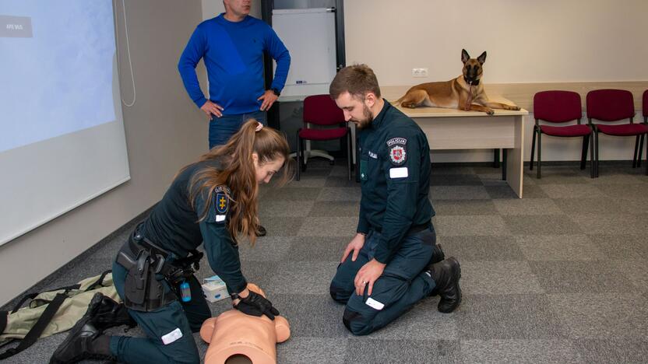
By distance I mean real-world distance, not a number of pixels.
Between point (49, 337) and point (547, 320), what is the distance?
86.7 inches

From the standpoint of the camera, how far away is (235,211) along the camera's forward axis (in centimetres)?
209

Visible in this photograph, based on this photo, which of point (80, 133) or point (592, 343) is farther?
point (80, 133)

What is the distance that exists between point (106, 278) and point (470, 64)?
3.32 meters

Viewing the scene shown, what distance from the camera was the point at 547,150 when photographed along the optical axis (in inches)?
223

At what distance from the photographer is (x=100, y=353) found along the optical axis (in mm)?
2219

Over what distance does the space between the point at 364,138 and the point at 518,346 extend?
43.4 inches

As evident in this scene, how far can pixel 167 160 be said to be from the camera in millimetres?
4746

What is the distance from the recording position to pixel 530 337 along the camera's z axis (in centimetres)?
237

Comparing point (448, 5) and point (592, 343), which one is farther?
point (448, 5)

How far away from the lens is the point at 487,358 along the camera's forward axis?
7.29 feet

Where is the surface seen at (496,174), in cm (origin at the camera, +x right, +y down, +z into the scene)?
(162, -7, 539)

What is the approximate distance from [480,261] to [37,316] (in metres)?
2.28

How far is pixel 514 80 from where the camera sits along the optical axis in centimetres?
555

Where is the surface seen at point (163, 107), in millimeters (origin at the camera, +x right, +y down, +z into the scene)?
(-1295, -599, 4605)

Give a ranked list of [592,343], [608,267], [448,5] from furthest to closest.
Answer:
[448,5]
[608,267]
[592,343]

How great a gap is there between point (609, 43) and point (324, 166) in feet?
9.89

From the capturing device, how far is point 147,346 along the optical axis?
7.08 feet

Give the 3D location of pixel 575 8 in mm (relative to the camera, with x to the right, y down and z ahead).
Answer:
(2365, -1639, 5387)

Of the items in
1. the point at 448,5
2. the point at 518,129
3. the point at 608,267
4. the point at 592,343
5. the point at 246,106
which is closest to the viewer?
the point at 592,343

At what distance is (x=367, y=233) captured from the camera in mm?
2773

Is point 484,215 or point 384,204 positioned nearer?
point 384,204

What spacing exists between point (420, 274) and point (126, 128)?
2.45 meters
